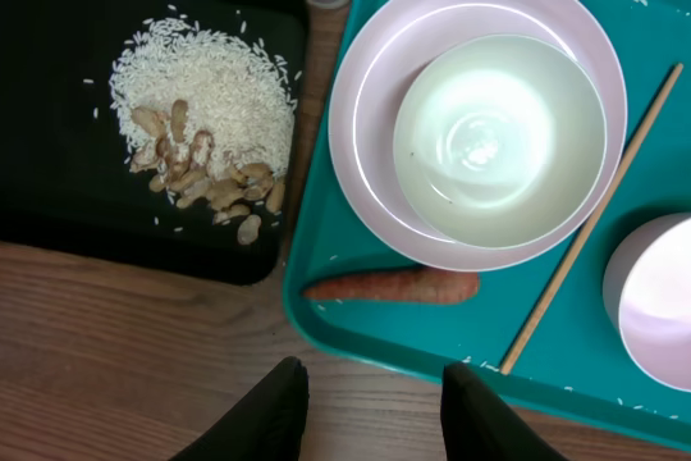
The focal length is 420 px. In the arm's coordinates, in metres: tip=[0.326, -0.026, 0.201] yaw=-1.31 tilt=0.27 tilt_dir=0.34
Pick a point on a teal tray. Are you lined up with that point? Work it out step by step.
Teal tray: pixel (575, 379)
Where the gripper would land: (381, 229)
Gap right in the picture ≈ 0.151 m
Gap up in the picture ≈ -0.119 m
Picture right, in the arm's axes = (cos(yaw), sin(yaw)) = (cos(-1.31), sin(-1.31)) = (0.258, -0.966)
Picture up, in the arm's axes = (-sin(yaw), cos(yaw)) = (0.966, 0.258)
Move = gap right × picture right + gap up × picture up = 0.151 × (0.258, -0.966) + (-0.119) × (0.966, 0.258) = (-0.076, -0.177) m
New position = tip + move = (0.326, -0.026) + (-0.076, -0.177) = (0.250, -0.203) m
Length of the move = √((-0.076)² + (-0.177)²) = 0.193 m
Lined up (within 0.02 m)? 0.193 ≥ 0.02, so no
